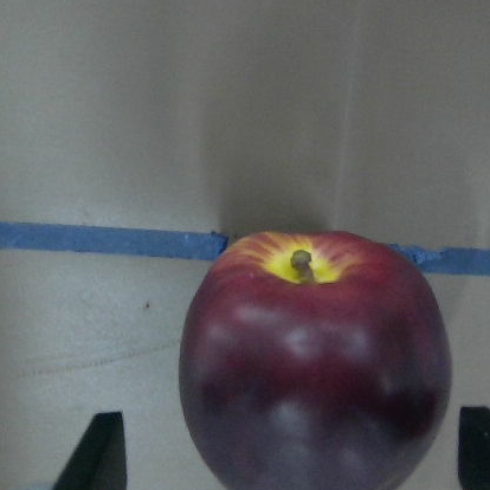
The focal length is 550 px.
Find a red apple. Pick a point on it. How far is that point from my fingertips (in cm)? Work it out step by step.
Where the fingertips would meet: at (287, 421), depth ≈ 16.0 cm
Red apple: at (314, 359), depth ≈ 13.0 cm
Forward = object depth - fingertip depth = 13.0 - 16.0 = -3.0 cm
Right of the fingertips ≈ 0.4 cm
Down from the fingertips ≈ -2.6 cm
Straight-line distance = sqrt(forward^2 + right^2 + down^2) = sqrt((-3.0)^2 + 0.4^2 + (-2.6)^2) = 4.0 cm
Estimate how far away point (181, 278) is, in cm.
19.6
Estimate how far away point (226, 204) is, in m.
0.19
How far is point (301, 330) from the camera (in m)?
0.13
